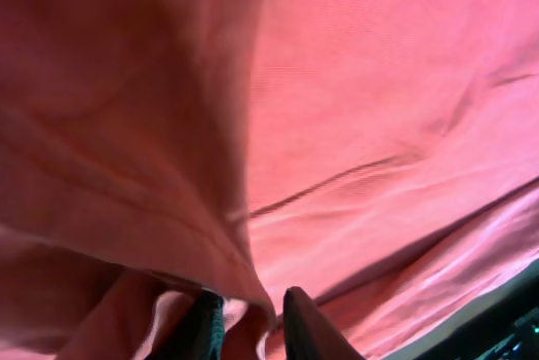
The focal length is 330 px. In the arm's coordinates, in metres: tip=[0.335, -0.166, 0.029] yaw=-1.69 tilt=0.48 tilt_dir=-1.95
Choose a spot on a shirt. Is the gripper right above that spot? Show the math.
Shirt: pixel (385, 122)
Where the gripper would land: (226, 264)
Error right in the picture ≈ 0.078 m
Error up in the picture ≈ 0.028 m
Picture right, in the arm's axes = (cos(yaw), sin(yaw)) = (cos(-1.69), sin(-1.69)) = (-0.119, -0.993)
Picture up, in the arm's axes = (-sin(yaw), cos(yaw)) = (0.993, -0.119)
Move = error right × picture right + error up × picture up = 0.078 × (-0.119, -0.993) + 0.028 × (0.993, -0.119) = (0.019, -0.081) m
Target = tip + move = (0.335, -0.166) + (0.019, -0.081) = (0.354, -0.247) m
Distance to move = √(0.019² + (-0.081)²) = 0.083 m
Lined up (within 0.02 m)? 0.083 ≥ 0.02, so no
